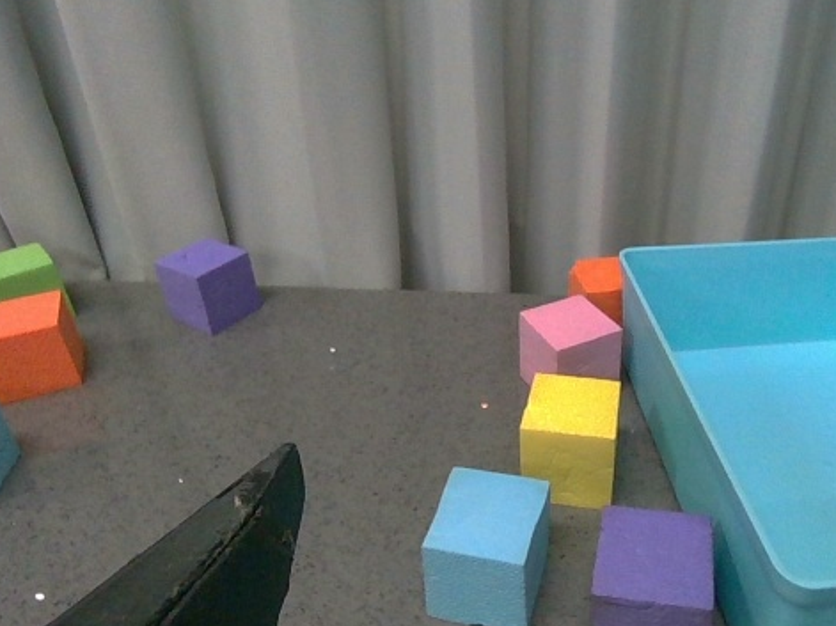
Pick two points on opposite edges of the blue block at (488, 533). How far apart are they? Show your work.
Real span ≈ 8.1 cm
Endpoints: (469, 623), (501, 474)
Span in the image = √((501 − 469)² + (623 − 474)²) = 152 px
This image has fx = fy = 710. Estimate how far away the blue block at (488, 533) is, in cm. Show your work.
Distance = focal length × real span / span in the image = 710 × 8.1 / 152 = 37.8 cm
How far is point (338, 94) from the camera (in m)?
0.608
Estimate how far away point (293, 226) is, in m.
0.690
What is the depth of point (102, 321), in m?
0.660
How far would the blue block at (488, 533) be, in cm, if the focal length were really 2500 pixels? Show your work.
Distance = focal length × real span / span in the image = 2500 × 8.1 / 152 = 133.2 cm
